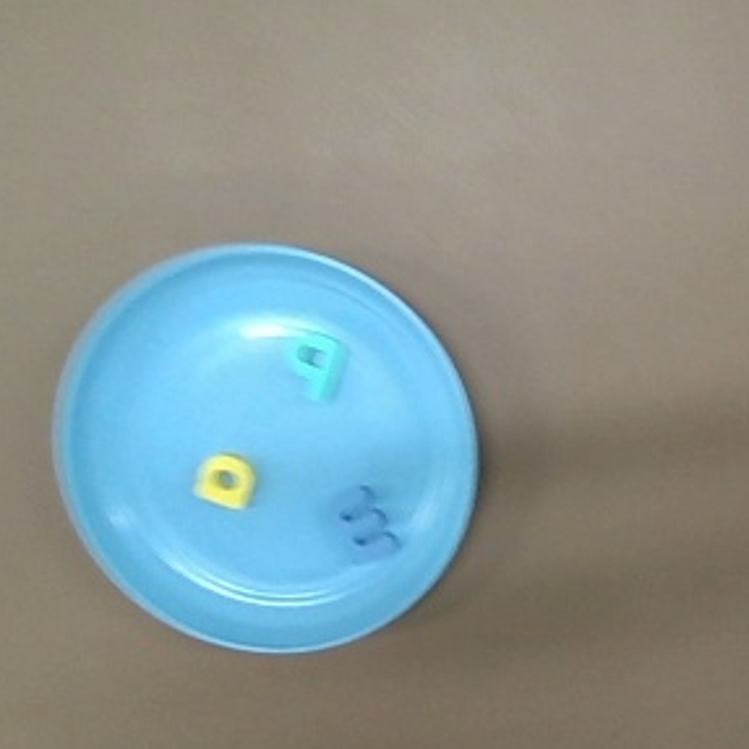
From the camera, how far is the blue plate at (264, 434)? roughly 50.1 centimetres
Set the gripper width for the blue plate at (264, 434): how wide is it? roughly 20.1 centimetres
